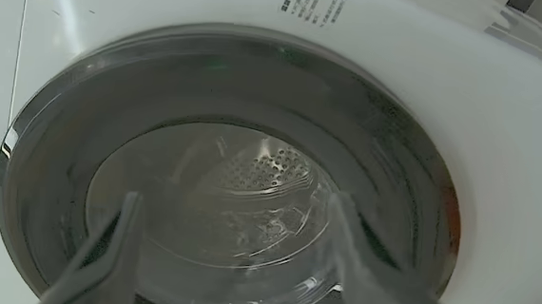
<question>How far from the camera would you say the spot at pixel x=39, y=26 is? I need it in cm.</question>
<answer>41.2 cm</answer>
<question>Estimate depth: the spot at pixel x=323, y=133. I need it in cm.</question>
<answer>43.0 cm</answer>
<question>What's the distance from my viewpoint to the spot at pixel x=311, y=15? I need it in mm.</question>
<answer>402 mm</answer>
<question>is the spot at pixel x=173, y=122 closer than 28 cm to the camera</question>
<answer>No</answer>
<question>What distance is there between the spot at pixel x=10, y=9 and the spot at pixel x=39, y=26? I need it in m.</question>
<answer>0.028 m</answer>
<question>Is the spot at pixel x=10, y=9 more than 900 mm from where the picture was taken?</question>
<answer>No</answer>
